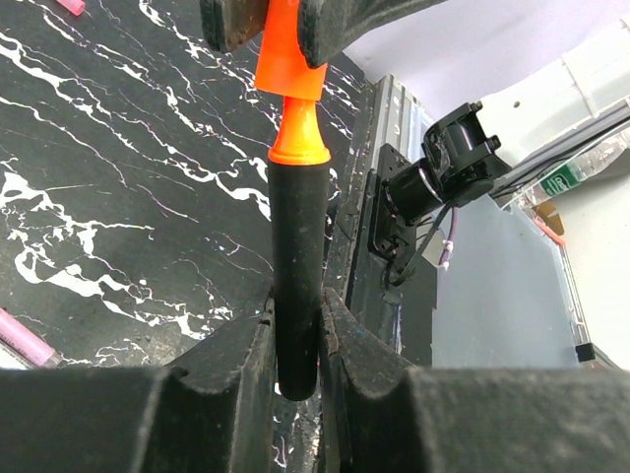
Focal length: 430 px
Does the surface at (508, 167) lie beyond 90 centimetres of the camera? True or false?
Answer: false
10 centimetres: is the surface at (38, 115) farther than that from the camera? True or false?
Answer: true
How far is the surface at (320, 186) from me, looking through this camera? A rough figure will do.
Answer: ~11 centimetres
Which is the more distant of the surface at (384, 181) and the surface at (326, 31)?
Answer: the surface at (384, 181)
